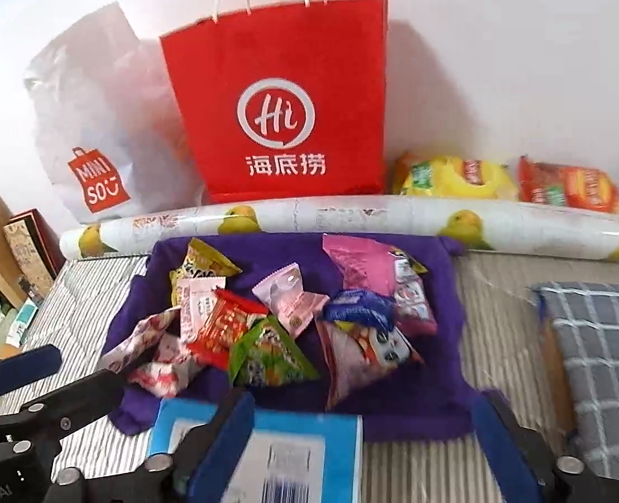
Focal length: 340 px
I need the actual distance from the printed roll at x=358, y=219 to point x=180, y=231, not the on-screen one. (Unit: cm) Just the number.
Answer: 21.3
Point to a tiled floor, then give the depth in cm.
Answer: not in frame
